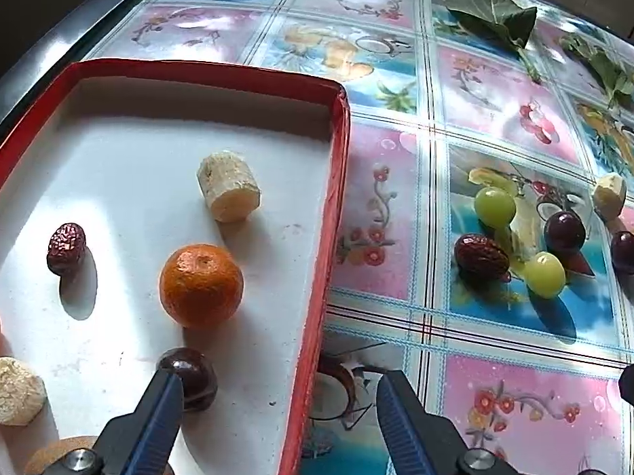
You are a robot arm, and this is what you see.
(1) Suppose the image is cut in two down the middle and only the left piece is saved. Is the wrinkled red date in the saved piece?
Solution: yes
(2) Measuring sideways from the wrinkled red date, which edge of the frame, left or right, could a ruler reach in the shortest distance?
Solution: left
